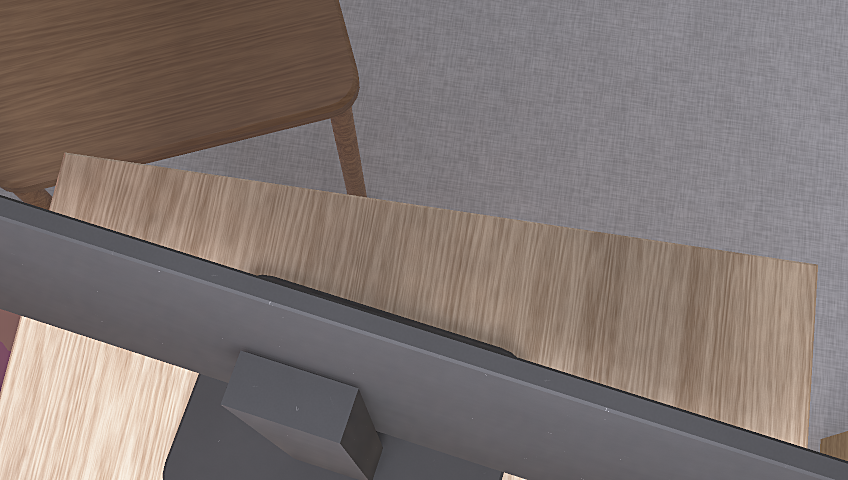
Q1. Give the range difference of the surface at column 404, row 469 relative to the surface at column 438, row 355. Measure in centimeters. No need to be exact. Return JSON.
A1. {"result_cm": 38}

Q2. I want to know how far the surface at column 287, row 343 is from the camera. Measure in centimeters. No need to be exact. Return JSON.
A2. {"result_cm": 42}

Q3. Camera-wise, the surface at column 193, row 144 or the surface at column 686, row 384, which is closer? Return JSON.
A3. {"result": "surface at column 686, row 384"}

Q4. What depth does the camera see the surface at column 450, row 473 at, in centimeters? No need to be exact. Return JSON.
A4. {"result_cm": 73}

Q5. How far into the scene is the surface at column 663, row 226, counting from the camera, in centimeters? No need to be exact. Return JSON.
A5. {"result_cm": 168}

